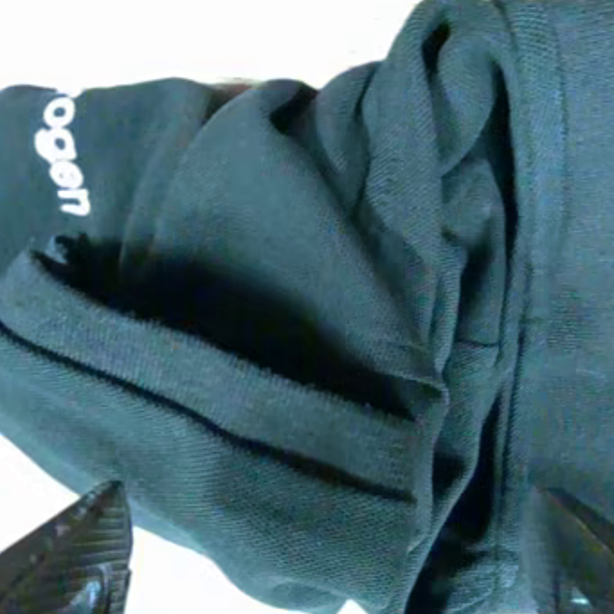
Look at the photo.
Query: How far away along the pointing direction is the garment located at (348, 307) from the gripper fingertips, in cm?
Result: 4.1 cm
